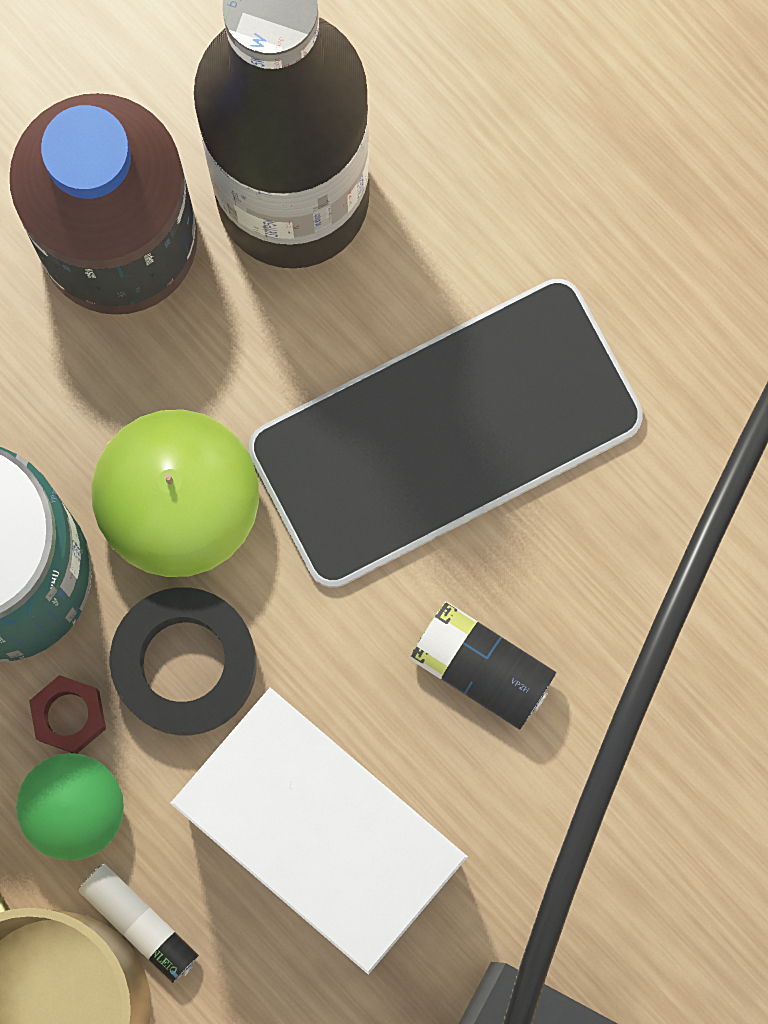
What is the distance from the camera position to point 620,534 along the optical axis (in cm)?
113.6

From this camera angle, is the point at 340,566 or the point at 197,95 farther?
the point at 340,566

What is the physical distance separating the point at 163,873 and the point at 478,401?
0.709 feet

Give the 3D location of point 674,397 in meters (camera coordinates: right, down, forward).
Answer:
(0.112, -0.044, 1.144)

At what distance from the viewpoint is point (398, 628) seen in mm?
1130

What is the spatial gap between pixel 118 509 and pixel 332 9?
22.7 centimetres

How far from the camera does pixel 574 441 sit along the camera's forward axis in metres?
1.133

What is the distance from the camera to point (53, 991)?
1106 millimetres

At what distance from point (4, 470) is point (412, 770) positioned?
208 mm

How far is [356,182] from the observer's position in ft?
3.538

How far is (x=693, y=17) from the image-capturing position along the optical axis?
1.166 meters

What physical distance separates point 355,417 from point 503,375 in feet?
0.194

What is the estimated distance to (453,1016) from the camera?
1109 mm

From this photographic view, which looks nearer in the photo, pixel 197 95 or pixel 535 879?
pixel 197 95

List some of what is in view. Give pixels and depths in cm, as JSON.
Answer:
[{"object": "box", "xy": [319, 830], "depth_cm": 102.7}, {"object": "phone", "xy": [445, 432], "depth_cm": 113.3}]

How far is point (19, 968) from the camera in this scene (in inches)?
43.60

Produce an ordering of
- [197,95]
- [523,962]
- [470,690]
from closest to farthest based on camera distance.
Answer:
[523,962] < [197,95] < [470,690]

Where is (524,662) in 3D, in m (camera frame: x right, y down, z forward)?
(0.053, 0.056, 1.105)
